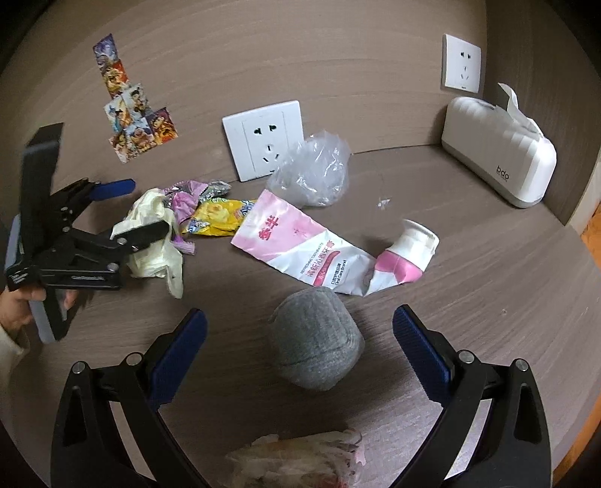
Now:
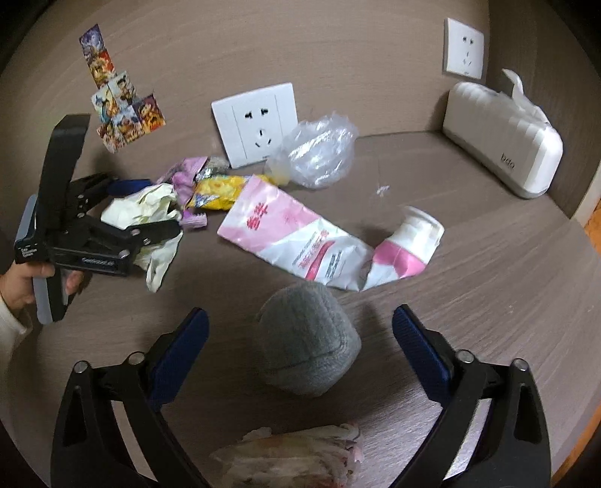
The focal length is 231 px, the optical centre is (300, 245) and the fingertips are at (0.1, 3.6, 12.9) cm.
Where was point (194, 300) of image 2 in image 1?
[209, 305]
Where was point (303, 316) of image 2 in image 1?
[313, 317]
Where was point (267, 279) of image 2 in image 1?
[279, 286]
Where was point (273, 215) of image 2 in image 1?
[283, 226]
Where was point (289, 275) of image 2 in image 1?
[298, 282]
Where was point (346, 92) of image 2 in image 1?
[349, 109]
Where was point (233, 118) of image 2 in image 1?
[243, 133]
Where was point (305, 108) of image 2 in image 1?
[311, 125]
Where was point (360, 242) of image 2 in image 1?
[363, 252]
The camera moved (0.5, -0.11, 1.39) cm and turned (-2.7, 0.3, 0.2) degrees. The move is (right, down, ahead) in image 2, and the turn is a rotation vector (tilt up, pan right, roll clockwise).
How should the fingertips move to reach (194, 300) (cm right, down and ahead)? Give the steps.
In image 1: (209, 305)
Lens distortion: too large to triangulate
Depth: about 14.9 cm
Right of the camera: about -7.5 cm
Down from the camera: about 3.9 cm
From the fingertips = (right, down, depth) - fingertips = (-7.5, 3.9, 14.9) - (0.1, 3.6, 12.9) = (-7.6, 0.3, 2.0) cm
Would the fingertips close on that exact spot? no
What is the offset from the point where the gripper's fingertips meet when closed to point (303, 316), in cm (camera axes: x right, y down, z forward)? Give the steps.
In image 1: (313, 317)
Lens distortion: small
With the camera's turn undone = (313, 317) rotated by (2.7, -0.3, -0.2) degrees = (312, 305)
Disparity in y = 305 - 316 = -11 px
Pixels from centre = 305 - 245 = 60 px
Depth = (focal length * move down - pixels from centre * move ahead) / disparity = (231 * (-0.11) - 60 * 1.39) / (-11) = (-25.41 - 83.4) / (-11) = -108.81 / (-11) = 9.9 cm
Right of the camera: about 0.1 cm
Down from the camera: about 3.2 cm
From the fingertips = (right, down, depth) - fingertips = (0.1, 3.2, 9.9) - (0.1, 3.6, 12.9) = (0.0, -0.4, -3.0) cm
Would the fingertips close on that exact spot? maybe
